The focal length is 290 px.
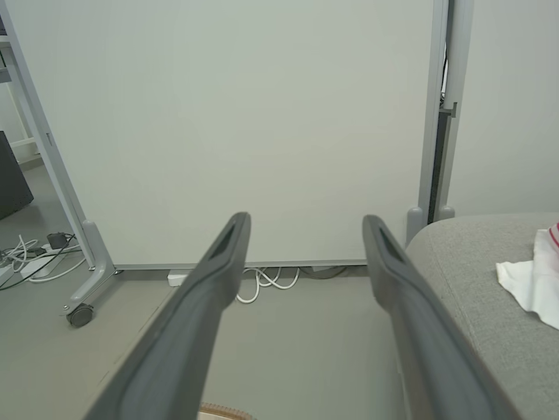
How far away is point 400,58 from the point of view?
580 millimetres

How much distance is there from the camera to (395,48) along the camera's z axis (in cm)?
57.5

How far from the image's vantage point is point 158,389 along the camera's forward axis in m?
0.056

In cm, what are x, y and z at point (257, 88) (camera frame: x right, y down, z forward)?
(-5.1, -27.8, 66.1)

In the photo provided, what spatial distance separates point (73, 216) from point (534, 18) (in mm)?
1415

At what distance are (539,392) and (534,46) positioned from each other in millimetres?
669

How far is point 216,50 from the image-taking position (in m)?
0.639

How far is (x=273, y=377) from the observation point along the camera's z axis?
2.030 ft

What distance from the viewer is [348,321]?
28.40 inches

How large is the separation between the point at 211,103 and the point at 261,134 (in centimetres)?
13.6

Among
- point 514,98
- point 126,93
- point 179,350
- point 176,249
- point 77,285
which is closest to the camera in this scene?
point 179,350

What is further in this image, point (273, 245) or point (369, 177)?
point (273, 245)

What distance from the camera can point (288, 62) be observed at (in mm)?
624

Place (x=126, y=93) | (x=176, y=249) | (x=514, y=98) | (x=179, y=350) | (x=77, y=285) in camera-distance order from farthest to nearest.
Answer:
1. (x=77, y=285)
2. (x=176, y=249)
3. (x=126, y=93)
4. (x=514, y=98)
5. (x=179, y=350)

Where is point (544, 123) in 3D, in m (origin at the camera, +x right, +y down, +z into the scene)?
(0.605, -0.198, 0.577)

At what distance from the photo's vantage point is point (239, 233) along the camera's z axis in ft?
0.317

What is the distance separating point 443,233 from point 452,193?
33.5 cm

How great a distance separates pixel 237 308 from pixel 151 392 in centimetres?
81.2

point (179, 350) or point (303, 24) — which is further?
point (303, 24)

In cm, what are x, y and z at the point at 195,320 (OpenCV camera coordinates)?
(-2.0, 2.6, 6.9)

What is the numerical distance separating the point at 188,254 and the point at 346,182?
20.83 inches

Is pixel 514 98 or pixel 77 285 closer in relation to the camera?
pixel 514 98

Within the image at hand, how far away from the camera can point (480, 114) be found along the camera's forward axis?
598 mm
